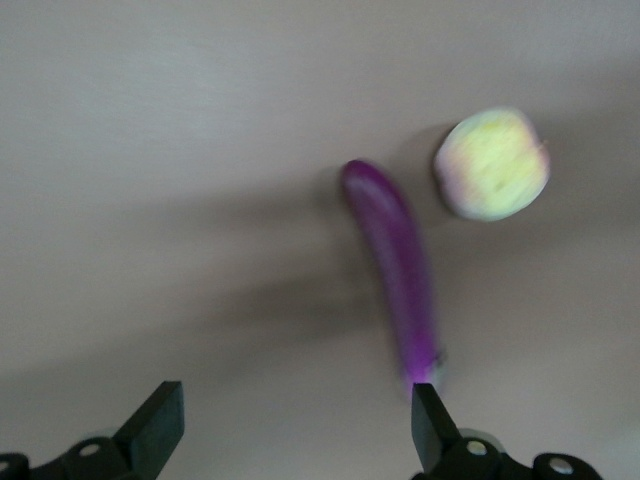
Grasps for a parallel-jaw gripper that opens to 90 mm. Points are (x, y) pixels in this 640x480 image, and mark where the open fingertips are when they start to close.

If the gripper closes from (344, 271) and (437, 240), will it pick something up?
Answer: Yes

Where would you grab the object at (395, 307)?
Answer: [[364, 285], [427, 259]]

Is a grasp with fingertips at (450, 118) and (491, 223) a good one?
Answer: Yes

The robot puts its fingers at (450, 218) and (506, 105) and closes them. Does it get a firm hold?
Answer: Yes

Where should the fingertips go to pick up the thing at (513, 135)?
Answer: [[472, 228], [492, 103]]

